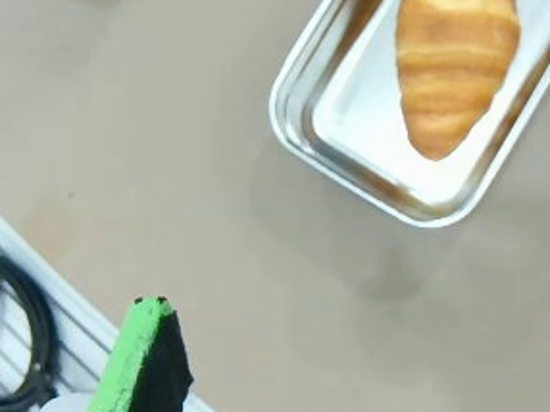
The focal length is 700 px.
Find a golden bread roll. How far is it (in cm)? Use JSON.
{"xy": [458, 29], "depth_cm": 37.2}
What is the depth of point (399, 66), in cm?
39.3
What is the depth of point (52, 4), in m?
0.481
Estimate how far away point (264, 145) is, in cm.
43.8
